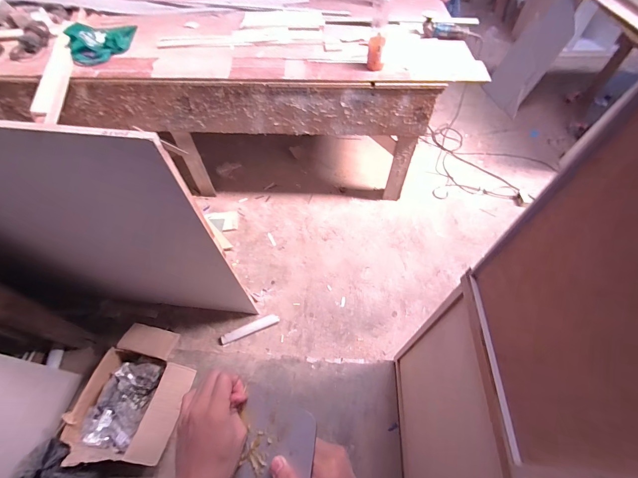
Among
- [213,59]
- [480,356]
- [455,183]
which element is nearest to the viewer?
[480,356]

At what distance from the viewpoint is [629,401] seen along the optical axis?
0.346 metres

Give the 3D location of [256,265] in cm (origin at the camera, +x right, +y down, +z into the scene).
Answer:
(-38.2, 16.4, 183.0)

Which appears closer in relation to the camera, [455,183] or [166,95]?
[166,95]

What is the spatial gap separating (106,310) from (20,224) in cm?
61.5

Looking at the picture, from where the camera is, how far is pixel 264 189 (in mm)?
2189

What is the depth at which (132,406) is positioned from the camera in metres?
1.257

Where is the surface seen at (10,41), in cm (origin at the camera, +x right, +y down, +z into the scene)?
(-187.5, -120.2, 179.7)

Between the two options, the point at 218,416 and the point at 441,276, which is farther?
the point at 441,276

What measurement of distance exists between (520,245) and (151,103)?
1.798 meters

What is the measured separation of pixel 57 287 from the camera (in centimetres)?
131.5

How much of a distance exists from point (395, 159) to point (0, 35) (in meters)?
2.477

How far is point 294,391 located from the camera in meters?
1.378

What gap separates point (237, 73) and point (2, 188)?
3.426ft

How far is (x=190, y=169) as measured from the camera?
1.963 meters

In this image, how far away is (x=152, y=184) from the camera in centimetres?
157.4

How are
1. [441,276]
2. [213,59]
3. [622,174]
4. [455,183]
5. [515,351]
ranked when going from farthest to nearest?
[455,183] > [441,276] > [213,59] > [515,351] > [622,174]

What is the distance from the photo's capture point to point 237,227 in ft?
6.540

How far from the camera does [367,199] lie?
2.173 m

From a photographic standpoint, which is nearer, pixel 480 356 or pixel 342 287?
pixel 480 356

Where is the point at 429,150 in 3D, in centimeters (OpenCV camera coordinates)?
(89.8, -71.8, 241.9)

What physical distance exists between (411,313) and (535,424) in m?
1.162

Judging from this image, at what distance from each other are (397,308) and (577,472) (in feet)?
4.148
